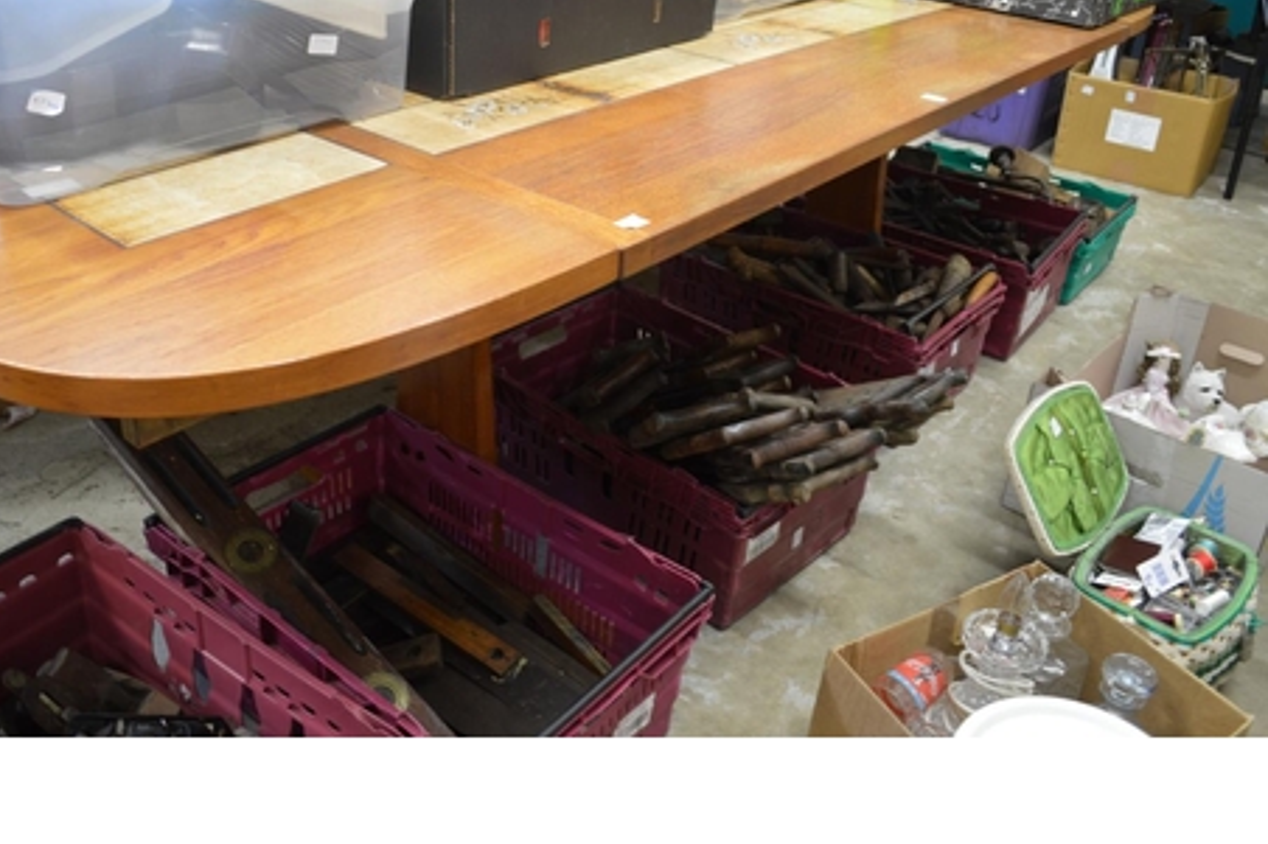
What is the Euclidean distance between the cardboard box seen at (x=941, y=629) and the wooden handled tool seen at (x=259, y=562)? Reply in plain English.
The real-world distance between the cardboard box seen at (x=941, y=629) and the wooden handled tool seen at (x=259, y=562) is approximately 2.5 ft.
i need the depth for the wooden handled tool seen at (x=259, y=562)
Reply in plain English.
The distance from the camera to the wooden handled tool seen at (x=259, y=562) is 5.7 ft.
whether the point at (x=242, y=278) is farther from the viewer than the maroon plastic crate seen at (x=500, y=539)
No.
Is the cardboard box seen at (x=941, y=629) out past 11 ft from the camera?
No.
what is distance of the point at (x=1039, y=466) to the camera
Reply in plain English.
The point at (x=1039, y=466) sits 6.9 ft from the camera.
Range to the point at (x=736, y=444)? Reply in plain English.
From where the picture was taken, the point at (x=736, y=444) is about 6.4 ft away.
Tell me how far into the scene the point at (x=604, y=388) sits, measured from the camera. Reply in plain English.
Measured from the camera, the point at (x=604, y=388) is 6.9 ft away.
